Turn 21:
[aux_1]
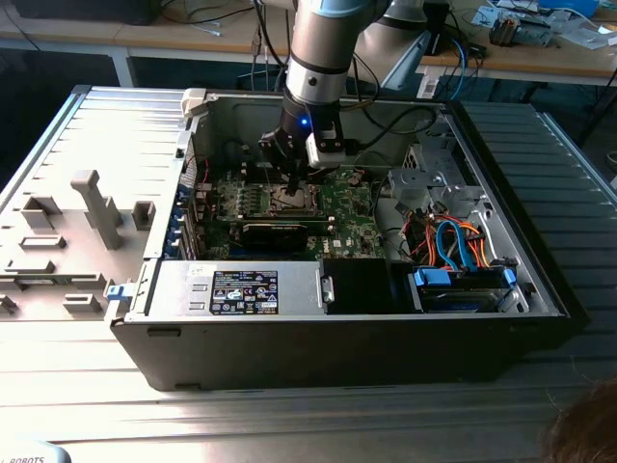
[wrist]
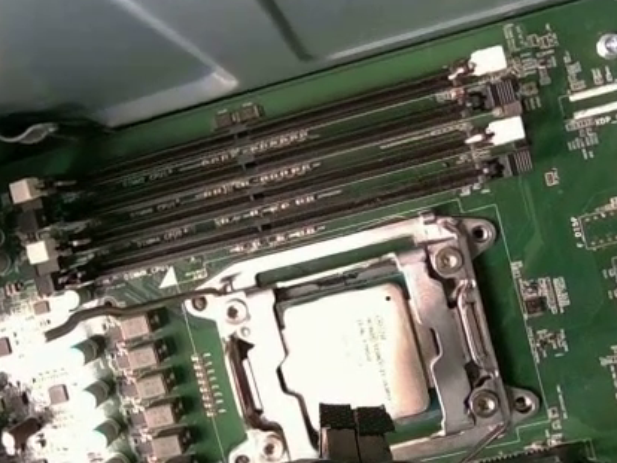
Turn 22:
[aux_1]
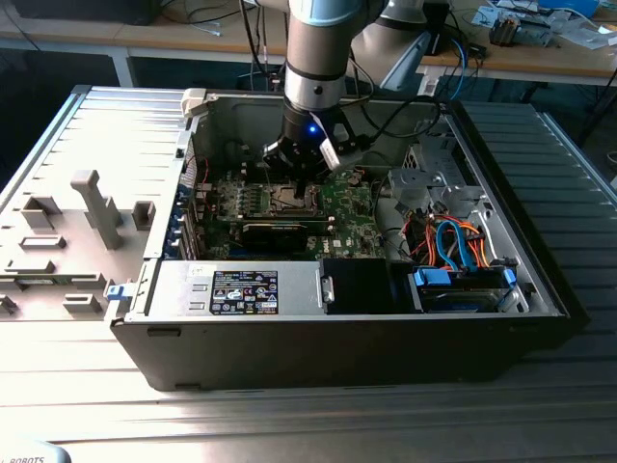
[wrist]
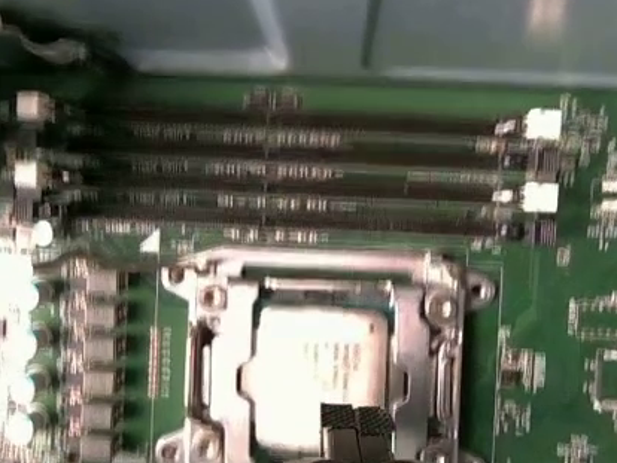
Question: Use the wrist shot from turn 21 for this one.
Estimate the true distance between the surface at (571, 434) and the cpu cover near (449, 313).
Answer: 5.6 cm

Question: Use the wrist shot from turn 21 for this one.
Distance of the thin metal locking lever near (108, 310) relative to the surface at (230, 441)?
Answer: 6.0 cm

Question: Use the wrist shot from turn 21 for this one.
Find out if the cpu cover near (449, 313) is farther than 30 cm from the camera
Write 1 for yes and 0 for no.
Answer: 0

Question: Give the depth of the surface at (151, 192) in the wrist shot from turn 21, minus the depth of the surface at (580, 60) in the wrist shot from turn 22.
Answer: 4.5 cm

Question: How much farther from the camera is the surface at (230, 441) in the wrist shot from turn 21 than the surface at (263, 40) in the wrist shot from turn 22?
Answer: 4.2 cm

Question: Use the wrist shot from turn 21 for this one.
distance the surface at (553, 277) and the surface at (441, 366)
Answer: 4.5 cm

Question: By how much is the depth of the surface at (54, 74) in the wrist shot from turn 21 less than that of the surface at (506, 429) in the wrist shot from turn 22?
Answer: 4.0 cm

